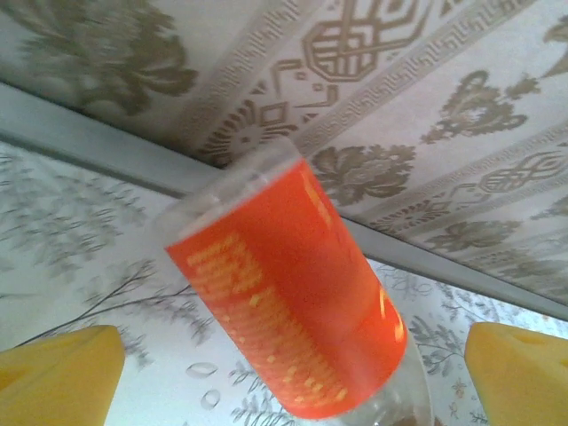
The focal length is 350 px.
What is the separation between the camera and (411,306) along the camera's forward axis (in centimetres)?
23.2

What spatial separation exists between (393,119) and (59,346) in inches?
5.90

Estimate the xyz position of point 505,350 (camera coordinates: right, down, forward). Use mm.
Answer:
(50, 31, 79)

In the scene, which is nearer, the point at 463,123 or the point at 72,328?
the point at 72,328

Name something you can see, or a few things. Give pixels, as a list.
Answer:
- orange label [288, 301]

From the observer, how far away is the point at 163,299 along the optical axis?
0.13 m

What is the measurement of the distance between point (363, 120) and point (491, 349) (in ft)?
0.36

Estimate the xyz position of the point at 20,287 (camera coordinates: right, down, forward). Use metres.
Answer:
(-0.082, 0.023, 0.105)

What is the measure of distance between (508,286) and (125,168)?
41.7 centimetres

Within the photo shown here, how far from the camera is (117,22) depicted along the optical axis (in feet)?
0.39

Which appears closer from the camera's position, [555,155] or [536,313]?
[555,155]

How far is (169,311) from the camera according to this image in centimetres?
13.1

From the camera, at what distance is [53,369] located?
0.07m

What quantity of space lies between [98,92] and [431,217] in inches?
8.75

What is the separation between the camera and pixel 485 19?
0.12 meters

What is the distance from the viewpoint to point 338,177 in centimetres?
20.5

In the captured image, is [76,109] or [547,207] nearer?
[76,109]

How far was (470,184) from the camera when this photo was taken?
0.690 feet
